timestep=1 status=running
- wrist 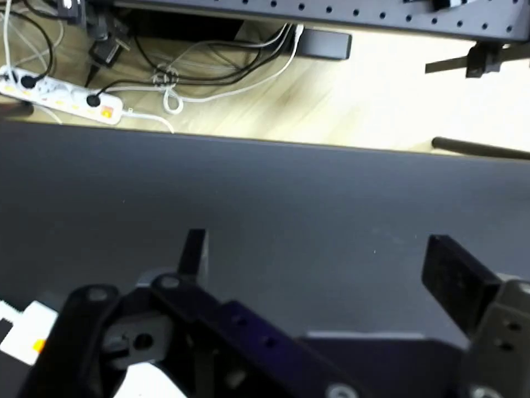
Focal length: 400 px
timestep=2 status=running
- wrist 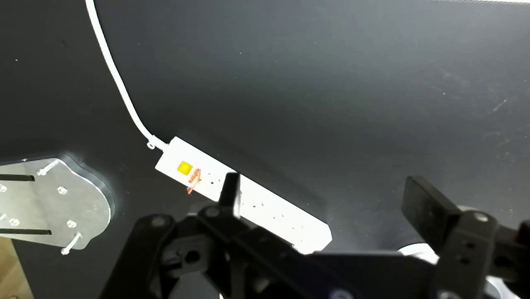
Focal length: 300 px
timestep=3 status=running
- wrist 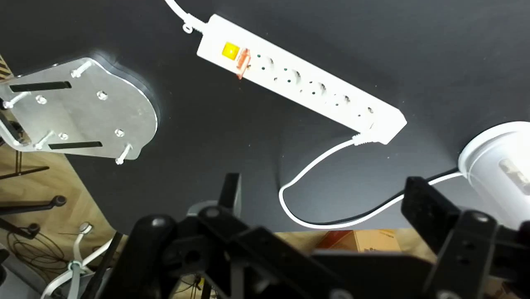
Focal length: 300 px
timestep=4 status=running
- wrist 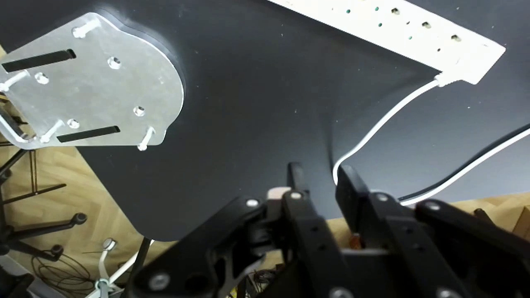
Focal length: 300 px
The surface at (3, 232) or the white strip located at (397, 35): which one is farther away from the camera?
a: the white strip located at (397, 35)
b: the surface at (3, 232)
b
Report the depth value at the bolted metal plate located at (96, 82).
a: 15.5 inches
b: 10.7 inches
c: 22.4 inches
a
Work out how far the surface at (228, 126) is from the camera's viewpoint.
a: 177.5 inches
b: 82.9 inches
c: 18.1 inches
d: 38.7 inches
c
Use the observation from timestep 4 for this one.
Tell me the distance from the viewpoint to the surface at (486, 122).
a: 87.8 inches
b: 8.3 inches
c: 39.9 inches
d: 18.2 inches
d
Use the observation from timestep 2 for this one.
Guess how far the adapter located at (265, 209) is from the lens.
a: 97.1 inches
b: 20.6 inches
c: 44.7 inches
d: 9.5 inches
b
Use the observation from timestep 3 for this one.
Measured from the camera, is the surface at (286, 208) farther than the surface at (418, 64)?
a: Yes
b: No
a
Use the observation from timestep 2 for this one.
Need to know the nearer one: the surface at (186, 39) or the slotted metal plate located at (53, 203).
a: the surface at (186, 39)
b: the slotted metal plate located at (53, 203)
a
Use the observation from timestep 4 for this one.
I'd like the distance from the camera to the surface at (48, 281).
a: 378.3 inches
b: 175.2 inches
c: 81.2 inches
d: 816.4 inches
c
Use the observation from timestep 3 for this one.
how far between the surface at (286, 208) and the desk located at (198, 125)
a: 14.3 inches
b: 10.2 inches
b
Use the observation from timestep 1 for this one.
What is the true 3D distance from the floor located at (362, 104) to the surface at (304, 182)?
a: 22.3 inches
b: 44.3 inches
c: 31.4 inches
b
